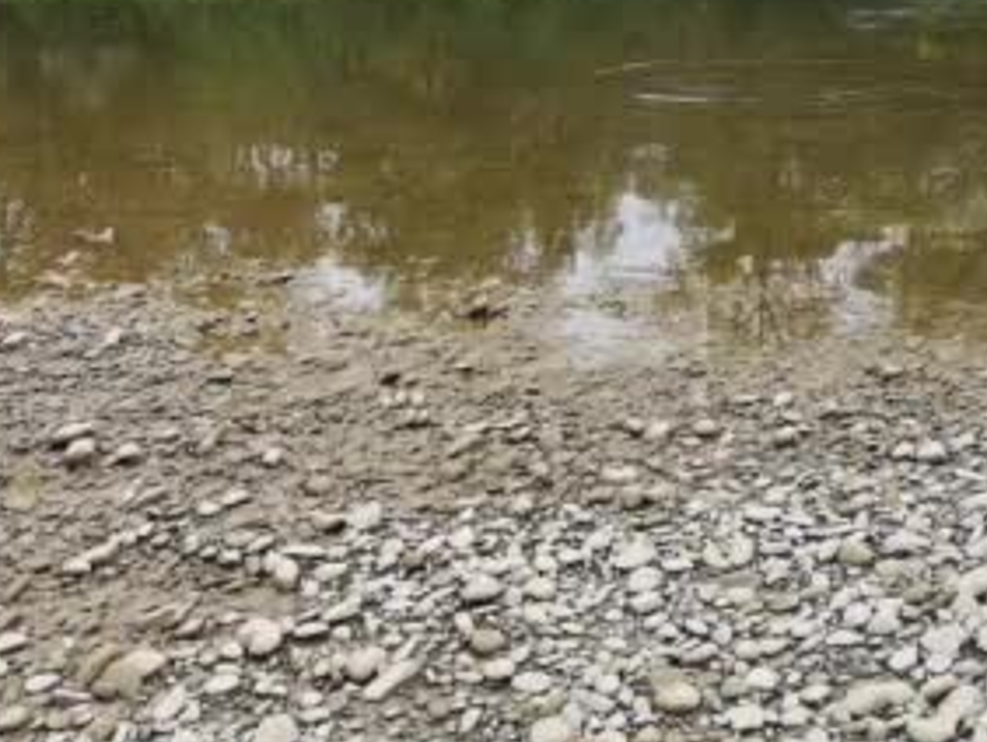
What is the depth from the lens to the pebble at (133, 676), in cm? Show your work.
Opposite edges: (100, 698), (154, 648)
Real size parallel to the image plane ≈ 20.0 cm
Size in pixels = sqrt((154 - 100)^2 + (698 - 648)^2) = 74 px
Focal length ≈ 1520 px
Distance from the camera = focal length * real size / size in pixels = 1520 * 20.0 / 74 = 410.8 cm
